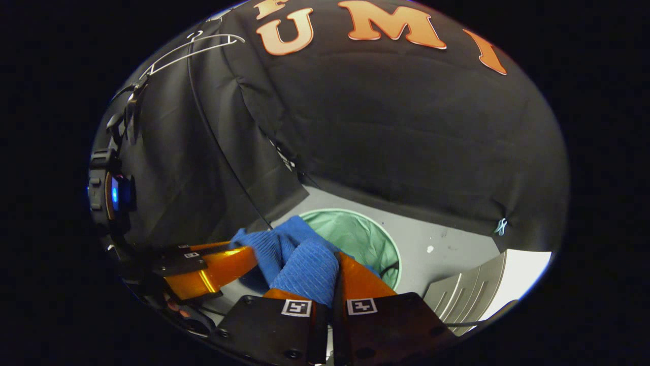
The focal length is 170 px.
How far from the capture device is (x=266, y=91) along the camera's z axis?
73.1 centimetres

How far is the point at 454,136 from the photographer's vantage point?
1.644ft

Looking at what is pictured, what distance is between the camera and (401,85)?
0.46 meters

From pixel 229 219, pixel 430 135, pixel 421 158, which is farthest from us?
pixel 229 219

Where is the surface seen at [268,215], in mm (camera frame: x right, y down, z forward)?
(-471, 262, 1244)

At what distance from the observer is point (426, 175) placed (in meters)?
0.74

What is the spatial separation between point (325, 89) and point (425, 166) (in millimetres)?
638

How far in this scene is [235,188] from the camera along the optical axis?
1038mm

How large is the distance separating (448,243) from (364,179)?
0.81 m

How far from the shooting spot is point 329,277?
4.23 inches

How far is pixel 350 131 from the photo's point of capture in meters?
0.76

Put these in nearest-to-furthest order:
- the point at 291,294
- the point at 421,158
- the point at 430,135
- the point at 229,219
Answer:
the point at 291,294
the point at 430,135
the point at 421,158
the point at 229,219

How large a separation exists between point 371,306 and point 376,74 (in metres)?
0.72

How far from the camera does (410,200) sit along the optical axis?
3.070 feet

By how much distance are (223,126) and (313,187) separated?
3.077 feet

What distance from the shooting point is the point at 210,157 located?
0.82 m

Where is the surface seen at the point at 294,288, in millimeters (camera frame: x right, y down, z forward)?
(-22, 82, 92)

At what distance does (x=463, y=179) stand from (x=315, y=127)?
873mm

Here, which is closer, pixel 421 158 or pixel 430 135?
pixel 430 135

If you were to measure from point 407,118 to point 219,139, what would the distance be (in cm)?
99.5

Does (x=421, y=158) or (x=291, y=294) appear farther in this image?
(x=421, y=158)

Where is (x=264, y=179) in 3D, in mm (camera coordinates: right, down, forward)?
(-440, -62, 1092)
